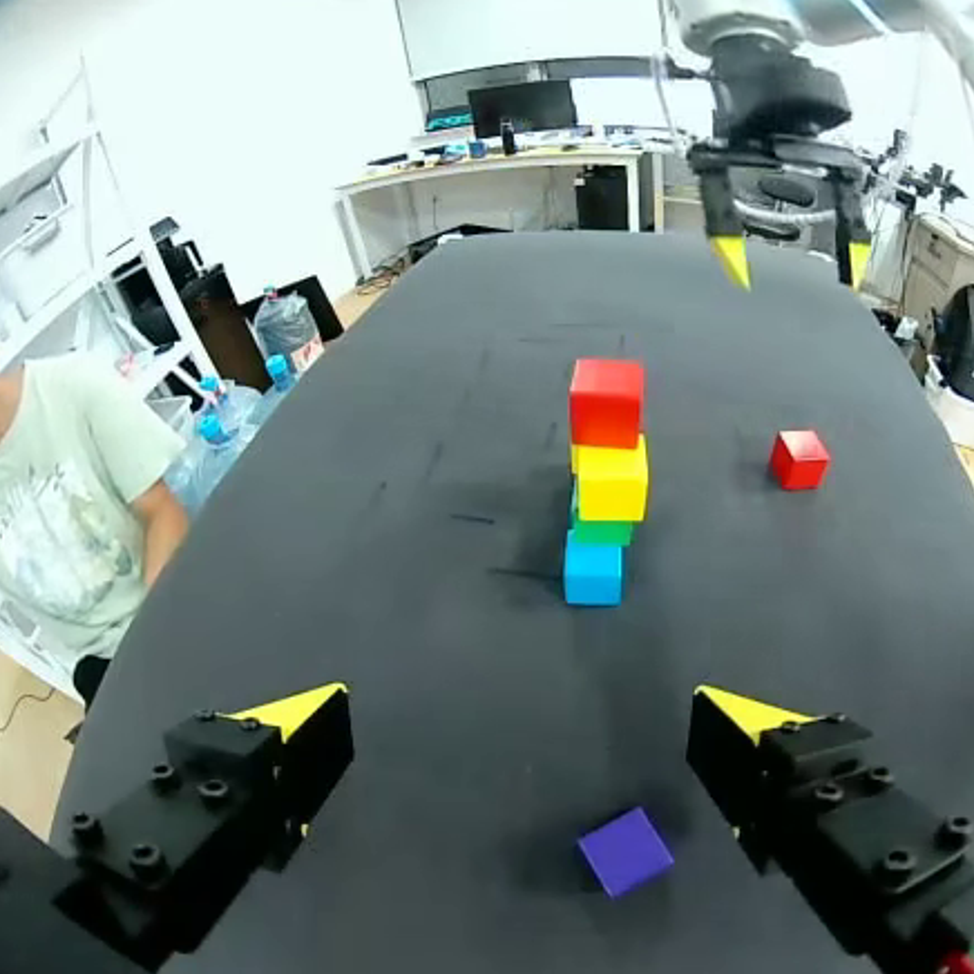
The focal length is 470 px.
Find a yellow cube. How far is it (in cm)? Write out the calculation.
Position in the image: (613, 476)
Edge pixels: (608, 447), (616, 520)
Size in the image = sqrt((616 - 608)^2 + (520 - 447)^2) = 73 px
True size ≈ 3.4 cm
Depth = focal length * true size / size in the image = 470 * 3.4 / 73 = 21.9 cm
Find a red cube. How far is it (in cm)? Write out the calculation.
Position in the image: (608, 387)
Edge pixels: (570, 404), (642, 404)
Size in the image = 642 - 570 = 72 px
True size ≈ 3.1 cm
Depth = focal length * true size / size in the image = 470 * 3.1 / 72 = 20.2 cm
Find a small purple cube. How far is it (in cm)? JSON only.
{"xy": [626, 852], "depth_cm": 15.4}
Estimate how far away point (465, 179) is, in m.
2.537
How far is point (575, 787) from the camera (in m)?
0.198
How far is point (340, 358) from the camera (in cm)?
49.2
